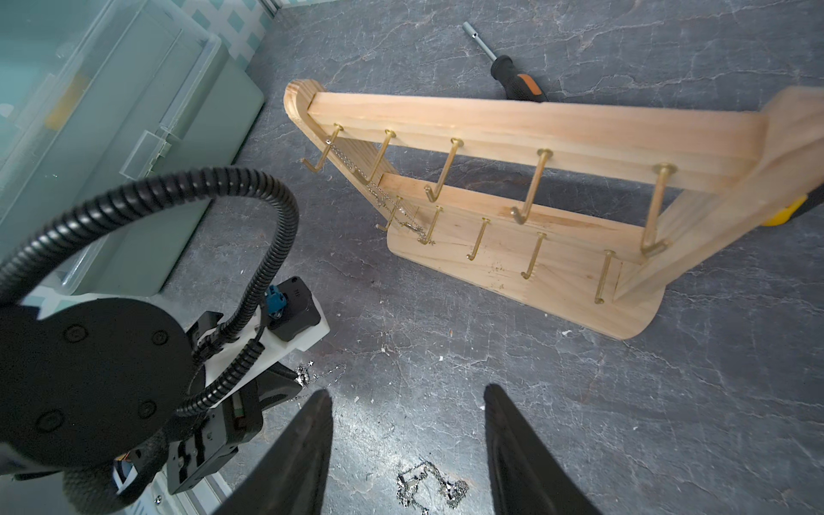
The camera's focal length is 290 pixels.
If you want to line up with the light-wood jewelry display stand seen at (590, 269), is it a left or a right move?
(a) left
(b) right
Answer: b
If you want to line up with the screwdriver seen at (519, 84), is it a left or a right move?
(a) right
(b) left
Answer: a
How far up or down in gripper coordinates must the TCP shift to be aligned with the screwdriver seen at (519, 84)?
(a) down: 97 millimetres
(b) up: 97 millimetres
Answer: b
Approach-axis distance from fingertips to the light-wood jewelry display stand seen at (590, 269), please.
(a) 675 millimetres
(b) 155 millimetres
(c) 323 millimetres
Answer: b
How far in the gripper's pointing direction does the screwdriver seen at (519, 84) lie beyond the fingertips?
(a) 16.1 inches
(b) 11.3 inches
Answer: b
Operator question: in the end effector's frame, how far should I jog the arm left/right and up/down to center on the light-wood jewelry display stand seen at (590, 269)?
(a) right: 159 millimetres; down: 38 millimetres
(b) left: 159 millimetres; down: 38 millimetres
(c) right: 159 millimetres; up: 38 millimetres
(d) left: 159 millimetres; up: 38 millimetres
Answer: a
